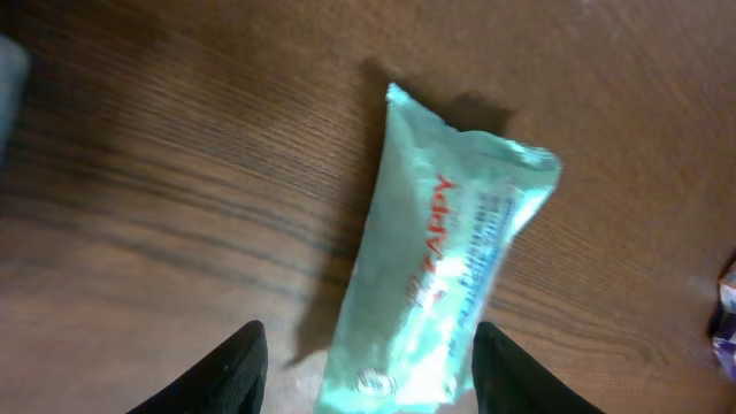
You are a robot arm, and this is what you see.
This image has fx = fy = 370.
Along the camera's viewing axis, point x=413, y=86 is 139 mm out.
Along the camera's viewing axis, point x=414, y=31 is 133 mm out.
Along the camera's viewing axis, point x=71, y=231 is 101 mm out.
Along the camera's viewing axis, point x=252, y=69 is 112 mm out.
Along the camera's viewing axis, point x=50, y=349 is 106 mm out.
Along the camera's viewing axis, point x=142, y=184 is 106 mm out.
